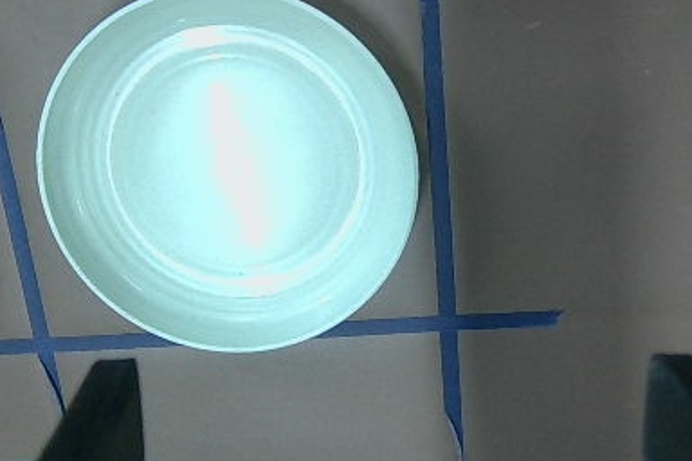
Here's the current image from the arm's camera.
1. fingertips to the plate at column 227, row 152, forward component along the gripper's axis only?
Looks like 288 mm.
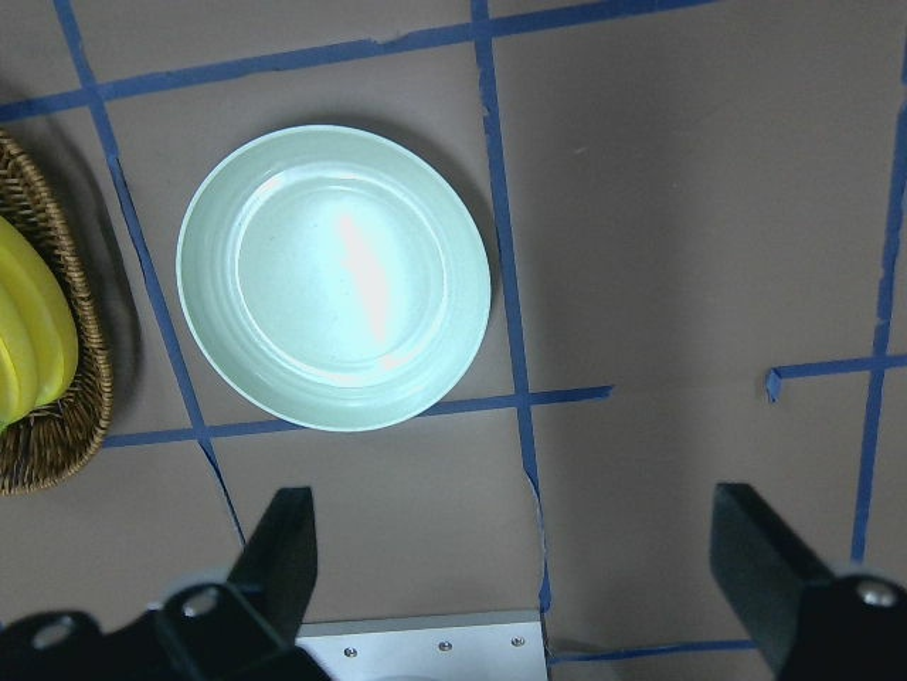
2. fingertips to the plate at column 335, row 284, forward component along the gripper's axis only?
Looks like 276 mm.
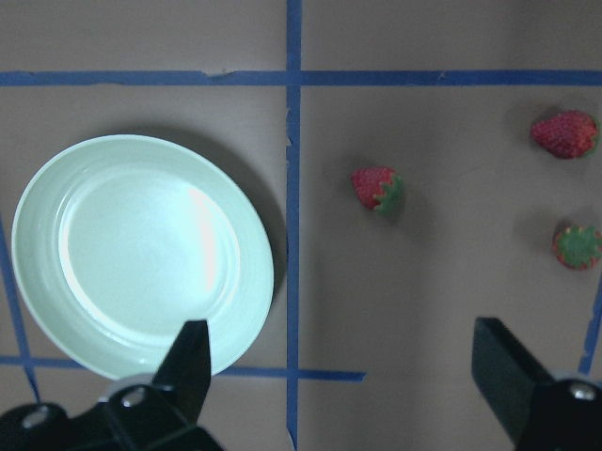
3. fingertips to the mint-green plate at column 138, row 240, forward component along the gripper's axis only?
Looks like 175 mm.
